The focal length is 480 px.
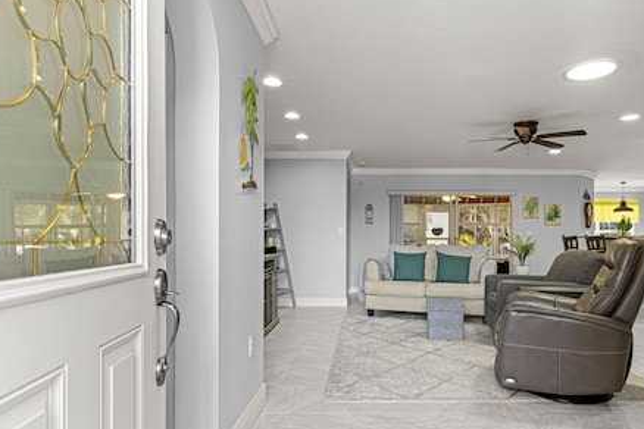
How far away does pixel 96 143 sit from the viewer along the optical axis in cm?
103

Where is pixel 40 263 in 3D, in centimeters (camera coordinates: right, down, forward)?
(-45, 8, 83)

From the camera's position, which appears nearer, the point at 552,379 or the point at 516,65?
the point at 552,379

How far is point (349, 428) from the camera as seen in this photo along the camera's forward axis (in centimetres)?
258

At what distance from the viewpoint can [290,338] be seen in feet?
16.3

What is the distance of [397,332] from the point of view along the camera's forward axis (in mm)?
5178

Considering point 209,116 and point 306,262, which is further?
point 306,262

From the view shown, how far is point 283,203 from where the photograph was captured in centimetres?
741

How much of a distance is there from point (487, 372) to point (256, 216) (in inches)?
85.8

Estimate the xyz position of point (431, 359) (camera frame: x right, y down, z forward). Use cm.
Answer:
(95, 125, 400)

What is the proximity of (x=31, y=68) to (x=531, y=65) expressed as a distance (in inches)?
135

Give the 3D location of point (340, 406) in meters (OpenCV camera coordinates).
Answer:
(0.12, 1.19, 2.92)

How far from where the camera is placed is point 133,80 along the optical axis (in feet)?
3.72

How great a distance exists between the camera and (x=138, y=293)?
3.62 ft

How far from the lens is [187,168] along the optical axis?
2.13m

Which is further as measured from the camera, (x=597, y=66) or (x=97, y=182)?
(x=597, y=66)

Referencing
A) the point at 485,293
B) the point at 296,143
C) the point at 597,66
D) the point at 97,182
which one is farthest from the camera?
the point at 296,143

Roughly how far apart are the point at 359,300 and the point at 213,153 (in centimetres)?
612

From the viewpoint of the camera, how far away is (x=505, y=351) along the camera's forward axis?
2.95 meters

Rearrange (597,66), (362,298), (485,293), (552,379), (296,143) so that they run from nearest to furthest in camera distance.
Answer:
1. (552,379)
2. (597,66)
3. (485,293)
4. (296,143)
5. (362,298)

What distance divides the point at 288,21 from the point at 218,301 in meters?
1.75

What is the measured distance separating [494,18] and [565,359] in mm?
2087

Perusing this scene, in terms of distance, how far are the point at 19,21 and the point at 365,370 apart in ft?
11.0
